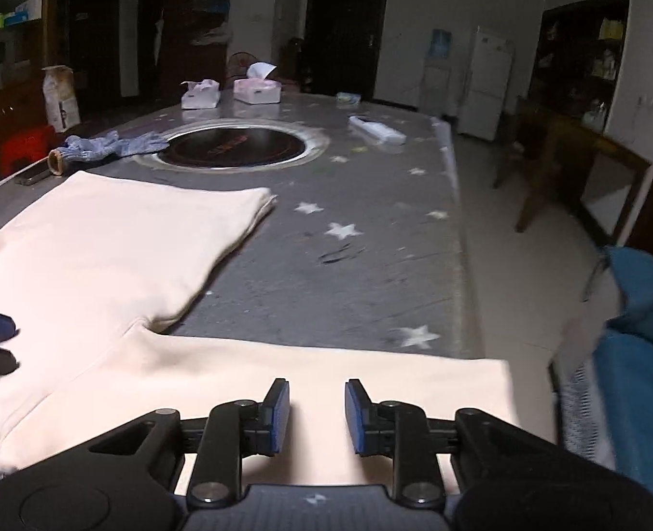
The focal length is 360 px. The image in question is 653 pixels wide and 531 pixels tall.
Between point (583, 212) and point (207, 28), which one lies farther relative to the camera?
point (207, 28)

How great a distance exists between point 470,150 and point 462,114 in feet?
2.796

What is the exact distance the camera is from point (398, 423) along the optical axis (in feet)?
0.272

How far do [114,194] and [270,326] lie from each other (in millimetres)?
265

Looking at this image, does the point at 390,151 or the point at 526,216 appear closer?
the point at 390,151

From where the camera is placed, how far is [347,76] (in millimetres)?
4425

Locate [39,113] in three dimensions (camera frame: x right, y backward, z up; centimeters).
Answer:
(-178.5, -157.5, 102.4)

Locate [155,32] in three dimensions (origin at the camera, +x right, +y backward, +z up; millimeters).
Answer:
(-2040, -3353, 2925)

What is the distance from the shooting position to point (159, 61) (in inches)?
128.31

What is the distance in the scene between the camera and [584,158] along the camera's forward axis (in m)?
2.312

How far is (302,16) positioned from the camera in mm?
4043

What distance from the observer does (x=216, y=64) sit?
364.2 cm

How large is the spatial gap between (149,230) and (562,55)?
4569mm

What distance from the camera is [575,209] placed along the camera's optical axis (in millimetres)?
2469

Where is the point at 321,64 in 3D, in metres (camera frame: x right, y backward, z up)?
(-0.046, -4.401, 2.781)

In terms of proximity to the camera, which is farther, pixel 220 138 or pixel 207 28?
pixel 207 28

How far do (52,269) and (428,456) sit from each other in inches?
11.96

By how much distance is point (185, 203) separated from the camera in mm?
332

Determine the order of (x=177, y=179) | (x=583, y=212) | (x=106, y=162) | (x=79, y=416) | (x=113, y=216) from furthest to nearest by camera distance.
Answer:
(x=583, y=212)
(x=106, y=162)
(x=177, y=179)
(x=113, y=216)
(x=79, y=416)

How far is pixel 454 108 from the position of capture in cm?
421.3

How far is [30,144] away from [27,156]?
0.241 feet

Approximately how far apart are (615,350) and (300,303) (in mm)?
893

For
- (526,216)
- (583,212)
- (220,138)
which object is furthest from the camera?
(583,212)
